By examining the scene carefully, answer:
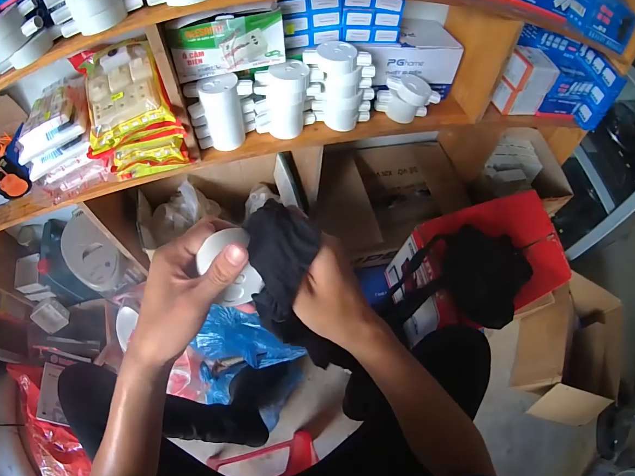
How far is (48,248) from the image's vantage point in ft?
2.527

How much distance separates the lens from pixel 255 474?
0.857 m

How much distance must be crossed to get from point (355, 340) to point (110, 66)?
0.550 meters

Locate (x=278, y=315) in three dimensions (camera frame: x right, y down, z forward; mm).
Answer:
(-30, 62, 264)

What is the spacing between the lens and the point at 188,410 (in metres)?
0.612

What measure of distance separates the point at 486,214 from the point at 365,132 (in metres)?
0.308

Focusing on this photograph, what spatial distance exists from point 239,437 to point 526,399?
1.078m

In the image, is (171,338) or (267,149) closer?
(171,338)

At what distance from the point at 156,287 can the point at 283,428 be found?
92.5 centimetres

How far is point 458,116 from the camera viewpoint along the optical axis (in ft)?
2.340

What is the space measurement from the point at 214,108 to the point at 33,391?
101.2 cm

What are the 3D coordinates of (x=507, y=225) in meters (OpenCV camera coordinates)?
(0.419, -0.034, 0.652)

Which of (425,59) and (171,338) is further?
(425,59)

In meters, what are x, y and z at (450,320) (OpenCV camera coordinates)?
(0.254, 0.147, 0.581)

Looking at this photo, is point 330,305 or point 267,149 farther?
point 267,149

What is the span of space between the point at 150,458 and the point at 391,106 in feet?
2.321

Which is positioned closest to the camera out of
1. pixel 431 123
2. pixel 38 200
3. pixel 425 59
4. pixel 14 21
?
pixel 14 21

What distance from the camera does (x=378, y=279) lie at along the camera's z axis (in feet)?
2.931

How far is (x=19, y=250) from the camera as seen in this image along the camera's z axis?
73.9 centimetres

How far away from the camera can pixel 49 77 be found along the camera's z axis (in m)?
0.452

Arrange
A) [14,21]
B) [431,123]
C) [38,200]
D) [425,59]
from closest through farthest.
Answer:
[14,21] < [38,200] < [425,59] < [431,123]

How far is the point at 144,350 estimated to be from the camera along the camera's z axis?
237 mm

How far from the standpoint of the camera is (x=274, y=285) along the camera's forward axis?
0.248 meters
